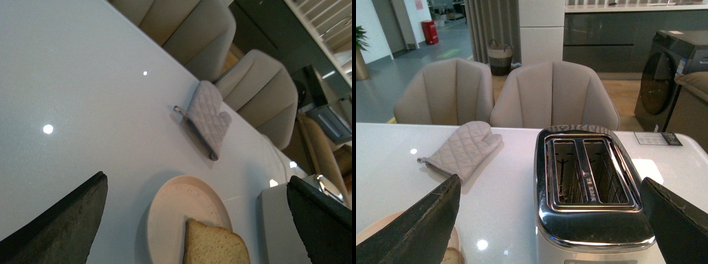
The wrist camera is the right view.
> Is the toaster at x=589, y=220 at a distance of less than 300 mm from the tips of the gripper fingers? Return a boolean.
True
